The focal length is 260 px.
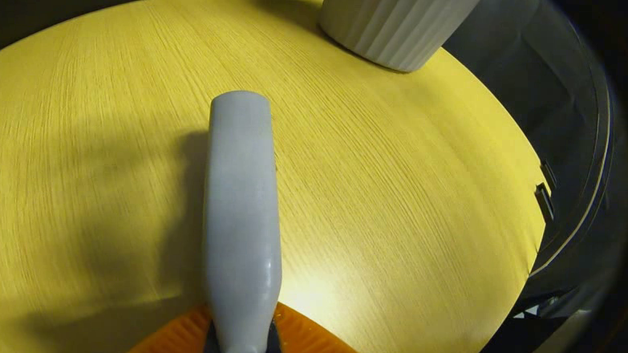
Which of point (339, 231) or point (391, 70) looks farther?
point (391, 70)

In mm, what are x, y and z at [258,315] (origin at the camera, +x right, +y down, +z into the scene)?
(-19, 65, 90)

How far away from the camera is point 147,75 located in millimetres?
179

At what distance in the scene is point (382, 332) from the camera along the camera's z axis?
156mm

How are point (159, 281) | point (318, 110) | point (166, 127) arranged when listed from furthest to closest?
point (318, 110)
point (166, 127)
point (159, 281)

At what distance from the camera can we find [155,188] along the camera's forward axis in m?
0.142

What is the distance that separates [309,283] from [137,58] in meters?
0.273

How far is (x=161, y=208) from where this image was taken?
0.138m

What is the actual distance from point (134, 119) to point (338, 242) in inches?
7.30

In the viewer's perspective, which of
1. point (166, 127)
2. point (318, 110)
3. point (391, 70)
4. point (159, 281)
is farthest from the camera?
point (391, 70)

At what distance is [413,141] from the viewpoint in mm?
258

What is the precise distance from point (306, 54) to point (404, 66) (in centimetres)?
14.2

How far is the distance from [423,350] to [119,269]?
0.827 ft

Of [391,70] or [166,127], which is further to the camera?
[391,70]

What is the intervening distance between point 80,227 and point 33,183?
0.220 feet

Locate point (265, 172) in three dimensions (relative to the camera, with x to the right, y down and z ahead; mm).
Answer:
(-23, -2, 120)

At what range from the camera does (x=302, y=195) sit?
179 mm

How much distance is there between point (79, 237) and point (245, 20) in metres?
0.330

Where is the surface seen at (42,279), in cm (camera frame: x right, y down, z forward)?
(-16.8, 7.7, 8.0)

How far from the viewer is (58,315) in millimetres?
75

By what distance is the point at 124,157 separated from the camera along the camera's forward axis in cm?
14.2

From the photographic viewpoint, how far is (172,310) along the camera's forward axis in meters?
0.114

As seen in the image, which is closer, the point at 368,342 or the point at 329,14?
the point at 368,342
